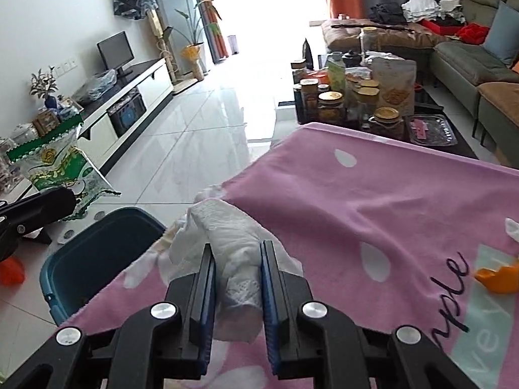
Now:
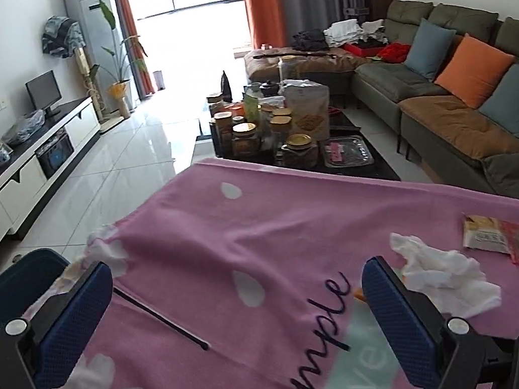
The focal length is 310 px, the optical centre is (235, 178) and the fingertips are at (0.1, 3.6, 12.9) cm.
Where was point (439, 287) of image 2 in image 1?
out of view
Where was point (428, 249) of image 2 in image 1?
out of view
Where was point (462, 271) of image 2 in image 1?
out of view
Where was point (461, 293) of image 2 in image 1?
out of view
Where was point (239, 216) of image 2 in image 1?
[357, 186]
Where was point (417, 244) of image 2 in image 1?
out of view
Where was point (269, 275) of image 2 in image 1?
[395, 249]
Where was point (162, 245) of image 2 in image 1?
[281, 210]
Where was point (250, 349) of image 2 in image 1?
[376, 325]
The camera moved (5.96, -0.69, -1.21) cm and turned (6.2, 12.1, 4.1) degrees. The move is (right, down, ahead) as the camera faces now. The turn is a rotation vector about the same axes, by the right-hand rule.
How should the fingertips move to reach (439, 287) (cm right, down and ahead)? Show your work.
In image 1: out of view, so can't triangulate
Estimated depth ≈ 19.8 cm
Right of the camera ≈ 16.4 cm
Down from the camera ≈ 8.7 cm
Offset = (right, down, depth) - fingertips = (16.4, 8.7, 19.8) - (0.1, 3.6, 12.9) = (16.3, 5.1, 6.9) cm
Between the fingers? no
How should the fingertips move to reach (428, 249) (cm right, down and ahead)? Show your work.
In image 1: out of view, so can't triangulate
Estimated depth ≈ 22.0 cm
Right of the camera ≈ 16.3 cm
Down from the camera ≈ 6.0 cm
Offset = (right, down, depth) - fingertips = (16.3, 6.0, 22.0) - (0.1, 3.6, 12.9) = (16.2, 2.4, 9.1) cm
Between the fingers? no
